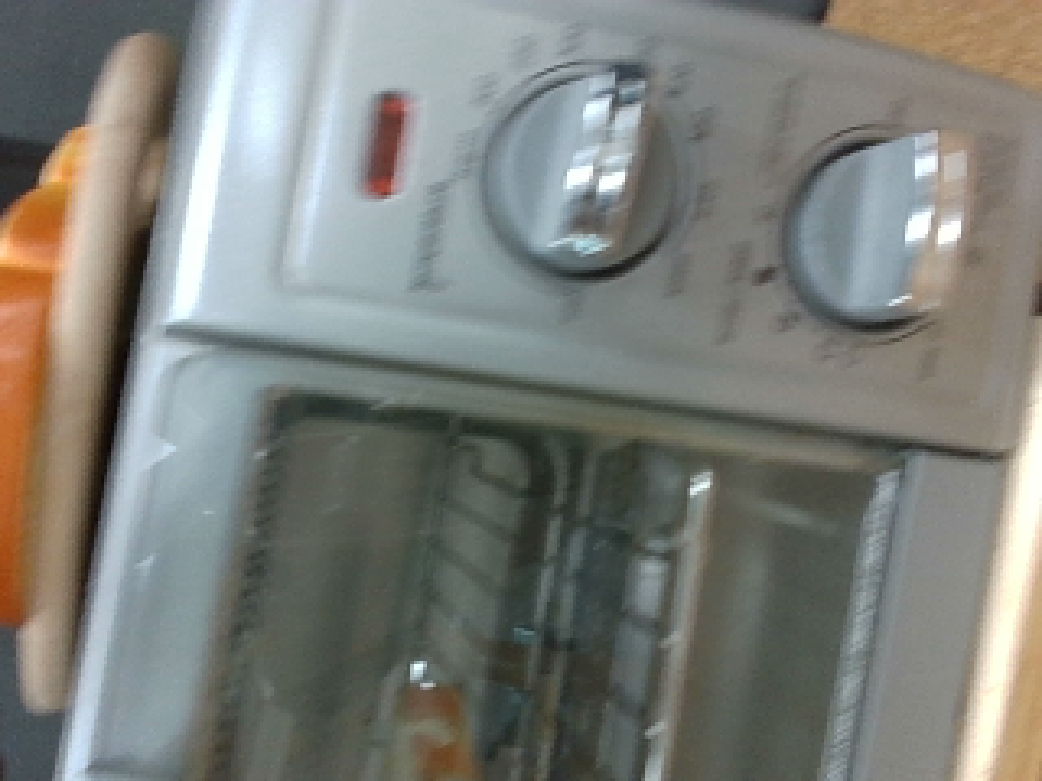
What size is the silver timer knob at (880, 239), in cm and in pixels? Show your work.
True size ≈ 3.6 cm
Edge pixels: (880, 141), (880, 327)
Apparent size = 327 - 141 = 186 px
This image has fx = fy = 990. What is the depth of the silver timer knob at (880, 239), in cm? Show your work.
Distance from the camera = focal length * true size / apparent size = 990 * 3.6 / 186 = 19.2 cm
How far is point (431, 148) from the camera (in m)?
0.188
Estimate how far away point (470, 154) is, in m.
0.189
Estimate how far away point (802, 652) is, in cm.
22.0
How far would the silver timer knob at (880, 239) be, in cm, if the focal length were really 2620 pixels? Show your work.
Distance from the camera = focal length * true size / apparent size = 2620 * 3.6 / 186 = 50.7 cm
